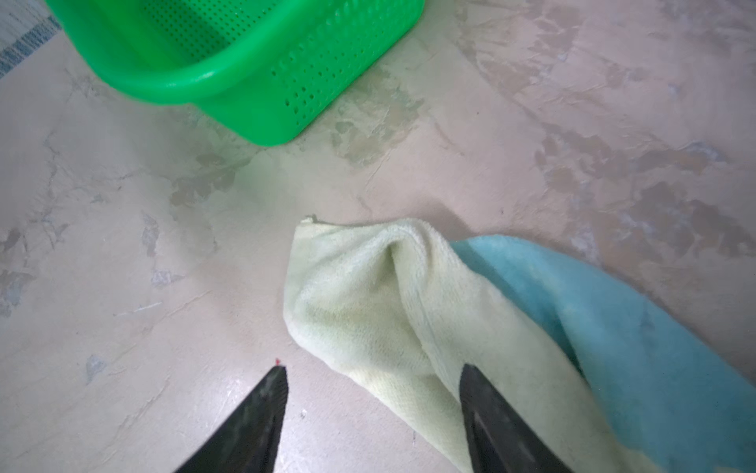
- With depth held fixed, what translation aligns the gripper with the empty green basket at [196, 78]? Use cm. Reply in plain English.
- The alignment correction needed for the empty green basket at [196, 78] in the end effector's frame is 7.8 cm left and 9.2 cm up.
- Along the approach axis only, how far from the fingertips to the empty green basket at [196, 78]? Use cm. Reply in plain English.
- The fingertips would draw even with the empty green basket at [196, 78] after a forward move of 7.5 cm.
